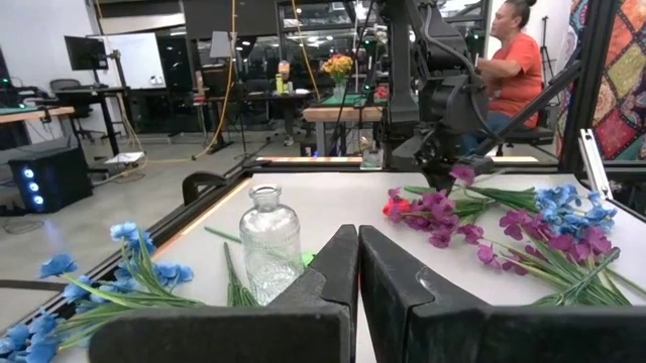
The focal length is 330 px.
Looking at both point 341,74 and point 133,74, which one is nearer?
point 341,74

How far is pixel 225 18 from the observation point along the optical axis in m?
4.418

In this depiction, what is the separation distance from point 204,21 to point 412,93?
468.3 cm

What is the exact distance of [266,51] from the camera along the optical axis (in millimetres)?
4494

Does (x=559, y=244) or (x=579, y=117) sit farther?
(x=579, y=117)

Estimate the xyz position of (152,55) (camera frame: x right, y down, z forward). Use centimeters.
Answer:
(-246.2, -183.1, 460.3)

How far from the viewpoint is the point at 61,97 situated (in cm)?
313.3

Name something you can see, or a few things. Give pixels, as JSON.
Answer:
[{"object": "person", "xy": [510, 61]}]

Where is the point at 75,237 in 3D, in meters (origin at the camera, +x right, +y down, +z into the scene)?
(-1.883, 0.395, 2.425)

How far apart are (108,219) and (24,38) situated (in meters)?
2.583

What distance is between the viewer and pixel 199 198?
2.125 ft

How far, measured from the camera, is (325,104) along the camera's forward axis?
2227 mm

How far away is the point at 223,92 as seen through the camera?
4204 mm

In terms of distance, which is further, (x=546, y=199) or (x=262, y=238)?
(x=546, y=199)

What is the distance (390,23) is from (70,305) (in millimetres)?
661

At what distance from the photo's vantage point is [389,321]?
7.1cm

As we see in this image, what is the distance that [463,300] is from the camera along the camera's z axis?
0.195 ft

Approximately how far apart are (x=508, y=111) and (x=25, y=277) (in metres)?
3.223
